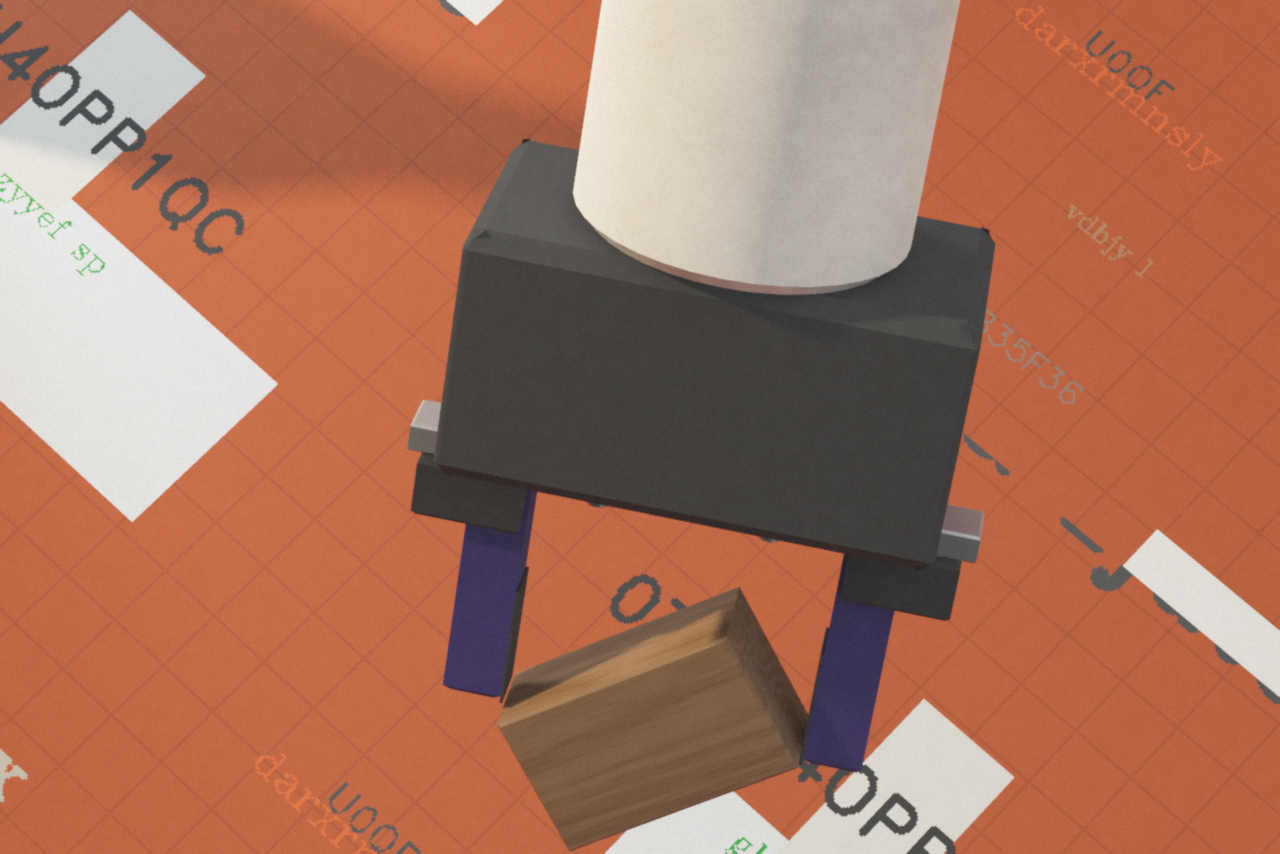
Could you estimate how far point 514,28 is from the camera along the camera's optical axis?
1011 mm

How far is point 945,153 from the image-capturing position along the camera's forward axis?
99.3 cm

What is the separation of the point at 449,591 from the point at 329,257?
0.107 m

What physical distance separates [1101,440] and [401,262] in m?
0.204

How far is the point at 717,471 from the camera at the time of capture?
65.5 cm

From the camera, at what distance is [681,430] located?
0.653m

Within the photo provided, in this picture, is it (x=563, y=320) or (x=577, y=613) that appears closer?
(x=563, y=320)

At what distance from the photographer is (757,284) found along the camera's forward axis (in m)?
0.634

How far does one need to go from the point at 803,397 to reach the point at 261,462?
342 mm

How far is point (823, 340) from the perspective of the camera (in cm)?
64.1

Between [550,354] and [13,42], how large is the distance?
0.410 meters

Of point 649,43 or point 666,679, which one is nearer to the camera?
point 649,43

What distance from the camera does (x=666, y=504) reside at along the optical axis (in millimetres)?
660

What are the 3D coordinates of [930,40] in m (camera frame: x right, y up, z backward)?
(0.053, 0.070, -0.627)

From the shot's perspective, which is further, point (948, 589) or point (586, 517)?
point (586, 517)

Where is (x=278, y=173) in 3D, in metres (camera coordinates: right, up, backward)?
(-0.104, 0.073, -0.994)

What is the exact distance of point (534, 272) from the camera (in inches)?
25.35
